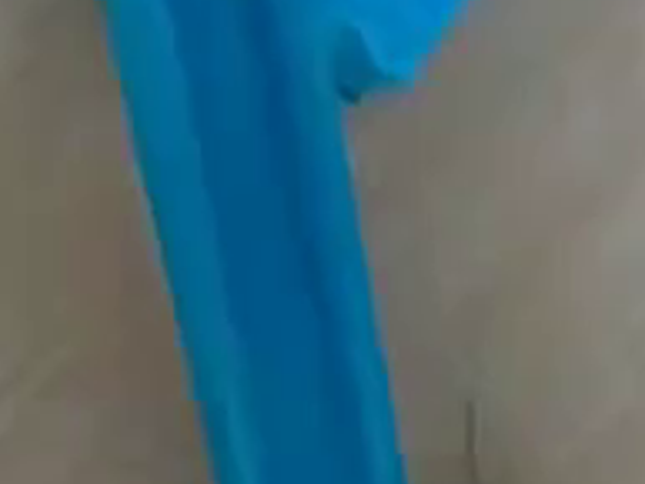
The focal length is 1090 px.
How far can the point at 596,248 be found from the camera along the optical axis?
10.7 cm

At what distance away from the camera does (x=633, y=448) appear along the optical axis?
112 millimetres

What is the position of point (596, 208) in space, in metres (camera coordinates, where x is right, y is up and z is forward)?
(0.024, 0.003, 0.107)

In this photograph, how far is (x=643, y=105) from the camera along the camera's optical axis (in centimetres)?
10.7

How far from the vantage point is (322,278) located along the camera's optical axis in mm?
93

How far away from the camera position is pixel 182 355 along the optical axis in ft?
0.318

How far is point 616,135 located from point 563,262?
1.2 centimetres

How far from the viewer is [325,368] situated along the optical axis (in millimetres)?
95

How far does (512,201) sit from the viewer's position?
0.342 ft

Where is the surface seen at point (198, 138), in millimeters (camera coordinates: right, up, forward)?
(-10, 8, 88)

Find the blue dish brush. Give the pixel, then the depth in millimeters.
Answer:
(262, 395), 94 millimeters

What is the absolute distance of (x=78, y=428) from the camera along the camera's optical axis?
9.5 centimetres

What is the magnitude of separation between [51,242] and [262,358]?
0.021m

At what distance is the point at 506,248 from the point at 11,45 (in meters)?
0.048

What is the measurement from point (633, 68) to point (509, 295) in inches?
0.90
